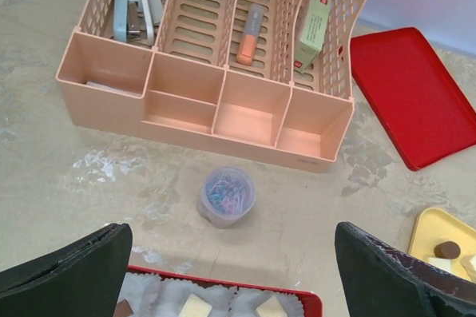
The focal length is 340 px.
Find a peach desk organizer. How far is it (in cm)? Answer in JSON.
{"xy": [259, 112], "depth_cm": 45.2}
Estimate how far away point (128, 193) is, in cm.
39.3
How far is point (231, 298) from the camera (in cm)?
36.4
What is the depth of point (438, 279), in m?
0.08
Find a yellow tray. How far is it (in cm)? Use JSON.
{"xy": [438, 228], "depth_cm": 49.4}
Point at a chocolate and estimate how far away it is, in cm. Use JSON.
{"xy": [447, 251], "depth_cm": 46.7}
